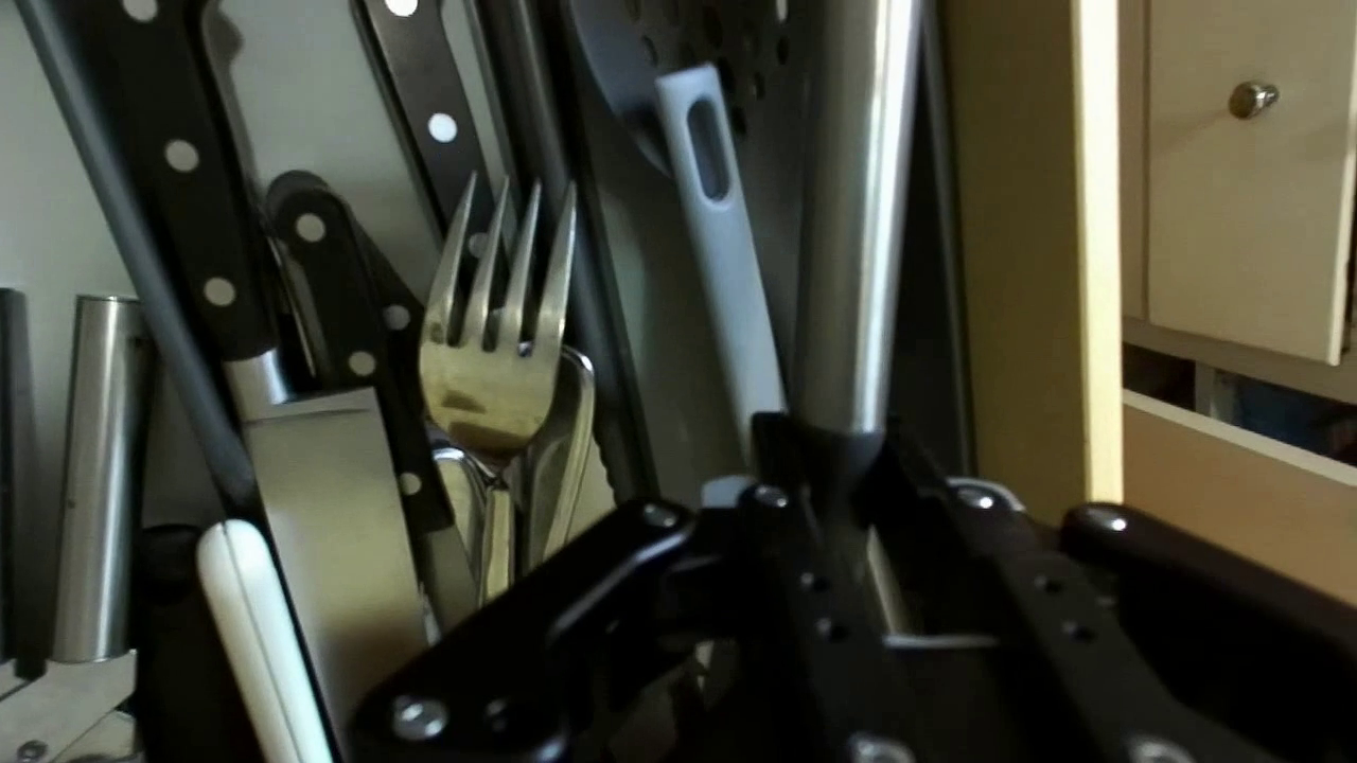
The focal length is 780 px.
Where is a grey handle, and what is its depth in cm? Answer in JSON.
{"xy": [727, 244], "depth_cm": 22.5}
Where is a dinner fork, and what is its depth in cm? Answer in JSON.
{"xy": [498, 383], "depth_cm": 21.5}
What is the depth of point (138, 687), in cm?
22.8
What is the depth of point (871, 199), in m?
0.145
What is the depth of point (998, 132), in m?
0.218
